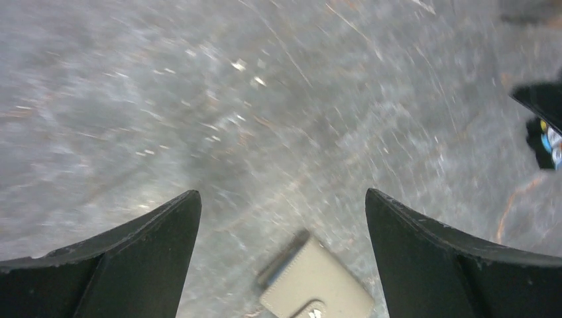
Relative to the camera, point 154,221 sits at a depth of 0.099 meters.
distance from the flat card holder at pixel 317,287 to point 367,171 is roughly 0.134 meters
The camera sees the flat card holder at pixel 317,287 at a depth of 0.297 meters.
The range from the camera to point 34,37 is 0.238 meters.
